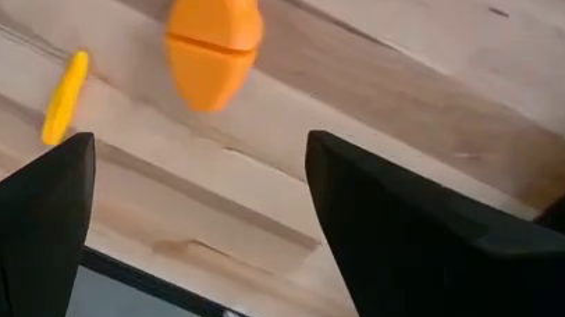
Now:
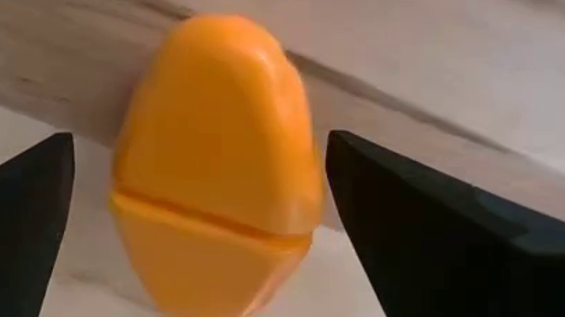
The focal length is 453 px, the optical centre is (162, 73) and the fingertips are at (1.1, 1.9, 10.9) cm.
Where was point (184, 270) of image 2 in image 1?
[194, 77]
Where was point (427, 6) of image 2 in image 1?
out of view
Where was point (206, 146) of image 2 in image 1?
[207, 11]
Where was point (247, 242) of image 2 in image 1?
[219, 55]
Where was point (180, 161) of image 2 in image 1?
[195, 19]
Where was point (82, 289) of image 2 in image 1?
[144, 109]
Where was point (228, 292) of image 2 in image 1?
[212, 83]
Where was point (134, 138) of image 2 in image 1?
[176, 7]
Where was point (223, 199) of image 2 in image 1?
[214, 37]
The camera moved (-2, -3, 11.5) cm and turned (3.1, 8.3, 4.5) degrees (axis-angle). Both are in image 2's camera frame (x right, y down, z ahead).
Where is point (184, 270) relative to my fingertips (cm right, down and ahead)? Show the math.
Match in image 1: (194, 77)
Lens distortion: small
Corrected for the turn = (194, 77) rotated by (-3.1, -8.3, -4.5) degrees = (129, 102)
Shift in y = 102 - 270 = -168 px
Pixels from centre = 102 - 73 = 29 px
Depth = (focal length × move down - pixels from centre × move ahead) / shift = (453 × (-3) - 29 × 11.5) / (-168) = (-1359 - 333.5) / (-168) = -1692.5 / (-168) = 10.1 cm
Right of the camera = (x - centre x) × depth / focal length = (184 - 162) × 10.1 / 453 = 0.5 cm
Down from the camera = (y - centre y) × depth / focal length = (270 - 73) × 10.1 / 453 = 4.4 cm
Offset = (right, down, depth) - fingertips = (0.5, 4.4, 10.1) - (1.1, 1.9, 10.9) = (-0.6, 2.5, -0.8) cm
Is that point where the fingertips would close? no
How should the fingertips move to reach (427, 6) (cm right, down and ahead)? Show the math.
Match in image 1: out of view, so can't triangulate
Estimated depth ≈ 10.5 cm
Right of the camera = (x - centre x) × depth / focal length = (427 - 162) × 10.5 / 453 = 6.1 cm
Down from the camera = (y - centre y) × depth / focal length = (6 - 73) × 10.5 / 453 = -1.6 cm
Offset = (right, down, depth) - fingertips = (6.1, -1.6, 10.5) - (1.1, 1.9, 10.9) = (5.0, -3.5, -0.4) cm
Is that point where the fingertips would close? no
